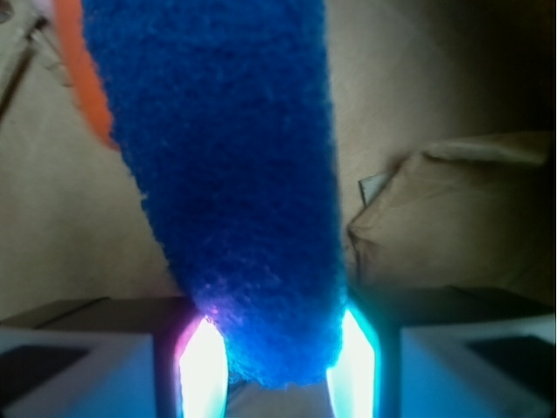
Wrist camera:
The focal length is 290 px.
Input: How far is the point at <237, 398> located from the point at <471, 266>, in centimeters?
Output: Roughly 8.8 centimeters in a straight line.
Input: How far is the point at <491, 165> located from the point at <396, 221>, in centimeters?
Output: Roughly 3.5 centimeters in a straight line.
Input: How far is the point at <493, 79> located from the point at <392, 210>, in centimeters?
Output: Roughly 5.3 centimeters in a straight line.
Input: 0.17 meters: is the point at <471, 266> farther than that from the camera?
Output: no
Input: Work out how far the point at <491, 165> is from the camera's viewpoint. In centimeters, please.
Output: About 8.5 centimeters.
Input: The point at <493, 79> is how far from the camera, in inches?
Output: About 3.2 inches from the camera.
